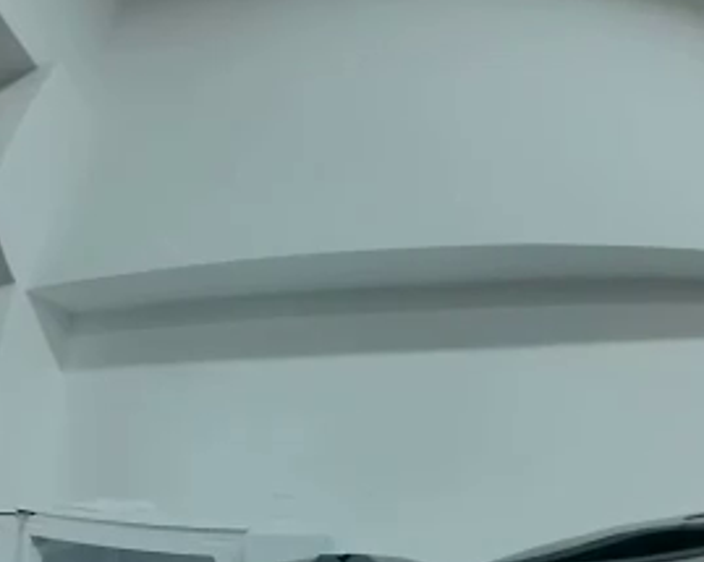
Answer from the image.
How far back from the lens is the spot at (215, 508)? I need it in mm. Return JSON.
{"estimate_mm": 681}

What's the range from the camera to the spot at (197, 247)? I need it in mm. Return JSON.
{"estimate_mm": 786}

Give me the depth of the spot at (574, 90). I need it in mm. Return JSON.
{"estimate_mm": 999}

